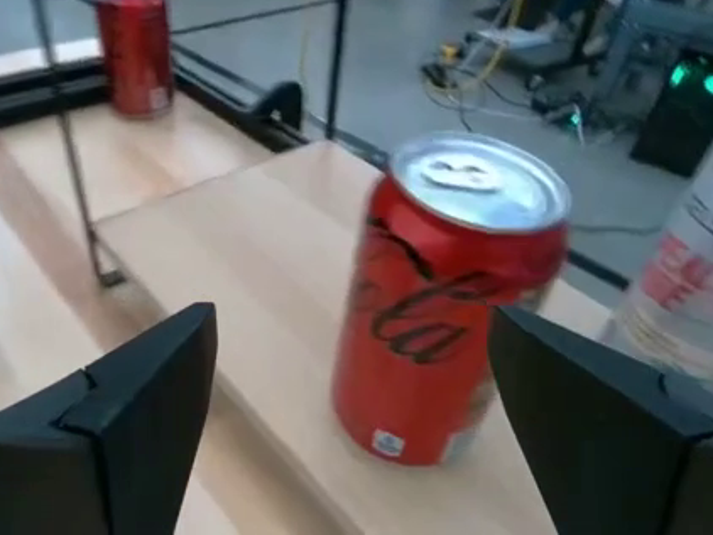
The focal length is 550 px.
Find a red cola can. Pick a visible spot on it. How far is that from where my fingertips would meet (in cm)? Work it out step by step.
Where the fingertips would meet: at (356, 327), depth: about 10.9 cm
Red cola can: at (460, 253), depth: about 15.6 cm
Forward = object depth - fingertip depth = 15.6 - 10.9 = 4.7 cm
Right of the fingertips: about 3.4 cm
Down from the fingertips: about -1.3 cm
Total distance = sqrt(forward^2 + right^2 + down^2) = sqrt(4.7^2 + 3.4^2 + (-1.3)^2) = 5.9 cm
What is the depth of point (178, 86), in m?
0.592
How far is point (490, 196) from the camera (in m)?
0.164
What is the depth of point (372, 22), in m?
3.540
